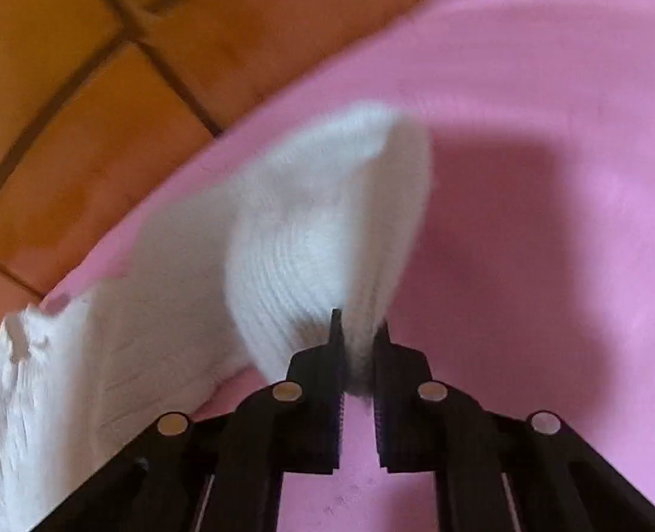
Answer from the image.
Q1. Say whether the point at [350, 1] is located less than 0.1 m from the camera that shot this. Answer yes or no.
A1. No.

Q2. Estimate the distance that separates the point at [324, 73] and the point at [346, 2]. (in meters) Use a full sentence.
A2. The point at [324, 73] and the point at [346, 2] sit about 0.090 m from each other.

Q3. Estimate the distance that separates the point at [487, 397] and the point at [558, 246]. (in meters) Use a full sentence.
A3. The point at [487, 397] and the point at [558, 246] sit about 0.072 m from each other.

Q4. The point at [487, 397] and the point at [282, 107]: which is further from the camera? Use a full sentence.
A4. As for the point at [487, 397] and the point at [282, 107], the farther away is the point at [282, 107].

